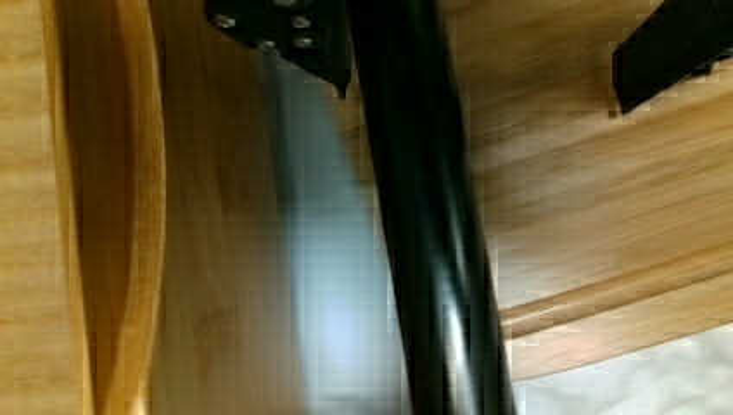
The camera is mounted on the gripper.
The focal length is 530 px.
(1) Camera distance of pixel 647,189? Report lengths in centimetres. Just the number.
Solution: 17.6
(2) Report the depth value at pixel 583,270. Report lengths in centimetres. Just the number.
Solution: 17.8
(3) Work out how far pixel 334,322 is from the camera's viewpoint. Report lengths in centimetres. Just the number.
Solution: 19.9
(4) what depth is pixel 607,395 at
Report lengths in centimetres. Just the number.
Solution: 18.7
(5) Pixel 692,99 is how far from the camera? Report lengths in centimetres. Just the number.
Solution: 17.7
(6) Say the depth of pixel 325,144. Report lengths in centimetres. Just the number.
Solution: 20.4
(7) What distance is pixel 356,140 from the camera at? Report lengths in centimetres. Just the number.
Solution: 20.3
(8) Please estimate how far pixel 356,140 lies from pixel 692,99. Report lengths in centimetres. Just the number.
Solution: 11.5
